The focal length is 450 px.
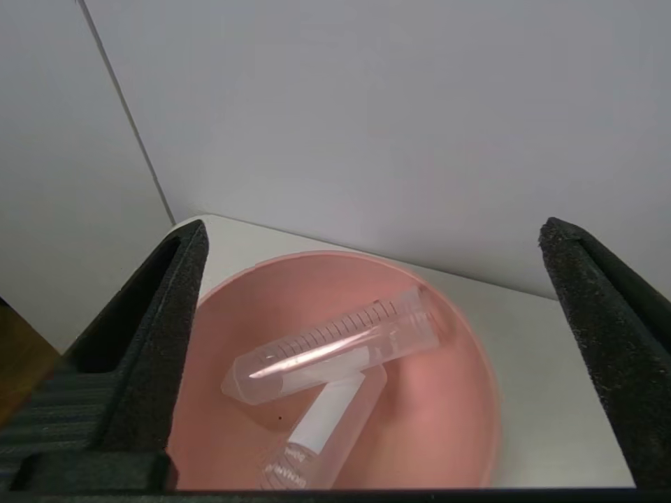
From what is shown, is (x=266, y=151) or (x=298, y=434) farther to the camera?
(x=266, y=151)

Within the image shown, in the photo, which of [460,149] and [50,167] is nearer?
[460,149]

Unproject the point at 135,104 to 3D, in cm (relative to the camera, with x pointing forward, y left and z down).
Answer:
(29.6, 13.1, -9.7)

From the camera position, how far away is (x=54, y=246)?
0.49 m

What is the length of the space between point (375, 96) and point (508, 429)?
20.2 centimetres

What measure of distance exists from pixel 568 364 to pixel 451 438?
118 millimetres

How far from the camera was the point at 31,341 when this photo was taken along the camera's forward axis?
1.18 m

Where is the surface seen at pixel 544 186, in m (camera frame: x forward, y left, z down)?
(0.250, -0.117, -0.037)

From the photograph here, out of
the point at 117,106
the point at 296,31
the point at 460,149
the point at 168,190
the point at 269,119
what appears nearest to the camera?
the point at 296,31

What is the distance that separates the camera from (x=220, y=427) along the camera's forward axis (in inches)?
9.27

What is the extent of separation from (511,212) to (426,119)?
81mm

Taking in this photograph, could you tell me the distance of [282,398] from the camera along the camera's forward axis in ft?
0.85

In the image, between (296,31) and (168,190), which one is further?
(168,190)

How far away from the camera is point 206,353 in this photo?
231 mm

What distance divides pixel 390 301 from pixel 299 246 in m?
0.12

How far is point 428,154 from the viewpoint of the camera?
0.26 m

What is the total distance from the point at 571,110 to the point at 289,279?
0.17 m

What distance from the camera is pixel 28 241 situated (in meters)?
0.50

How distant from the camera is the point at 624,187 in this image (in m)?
0.23

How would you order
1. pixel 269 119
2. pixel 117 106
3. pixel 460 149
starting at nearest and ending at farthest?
pixel 460 149 < pixel 269 119 < pixel 117 106

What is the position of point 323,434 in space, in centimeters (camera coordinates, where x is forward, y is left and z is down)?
(20.6, 0.5, 8.3)

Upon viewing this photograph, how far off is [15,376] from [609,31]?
4.453ft

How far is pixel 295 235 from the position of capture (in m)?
0.36
